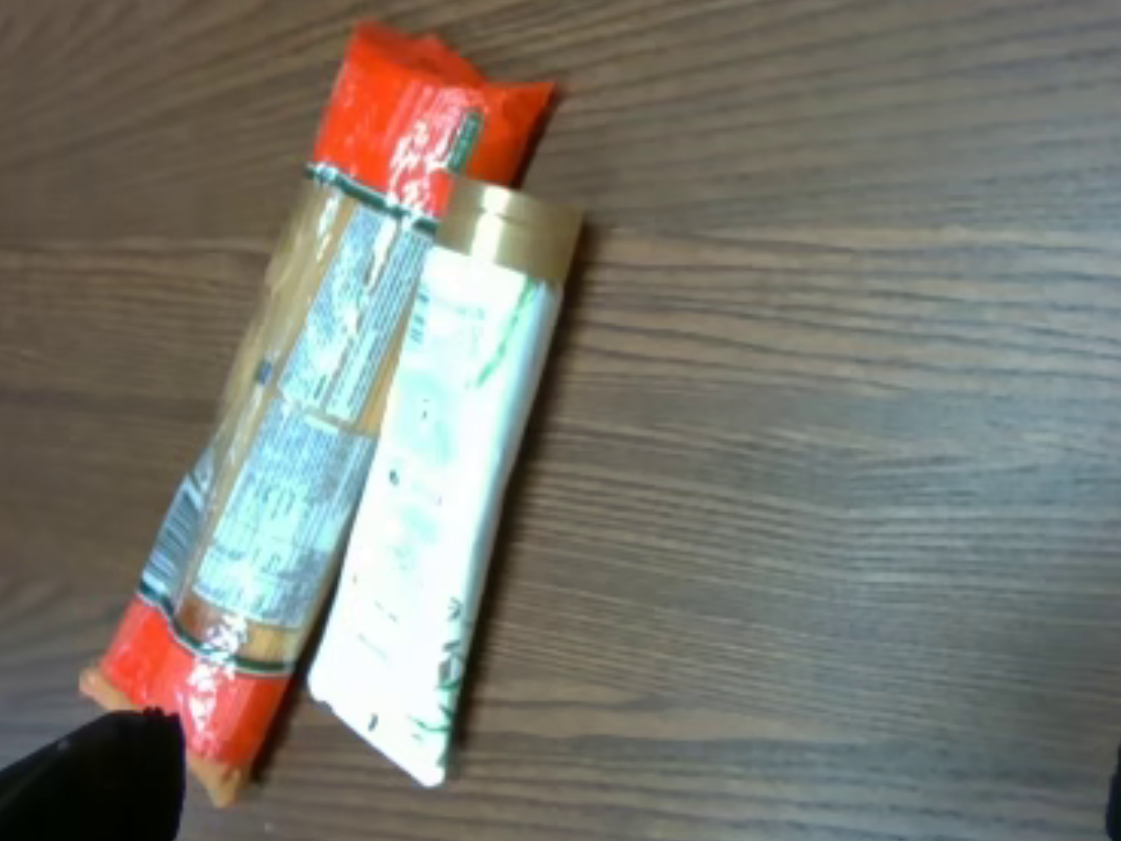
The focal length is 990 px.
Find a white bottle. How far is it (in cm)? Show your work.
Position in the image: (388, 671)
Opposite edges: (372, 746), (508, 193)
Size in pixels = √((508 - 372)² + (746 - 193)²) = 569 px
Actual size ≈ 21.0 cm
Distance = focal length × actual size / size in pixels = 990 × 21.0 / 569 = 36.5 cm
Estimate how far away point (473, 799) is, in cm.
36.8
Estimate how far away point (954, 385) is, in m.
0.31
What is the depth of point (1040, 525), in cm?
29.9
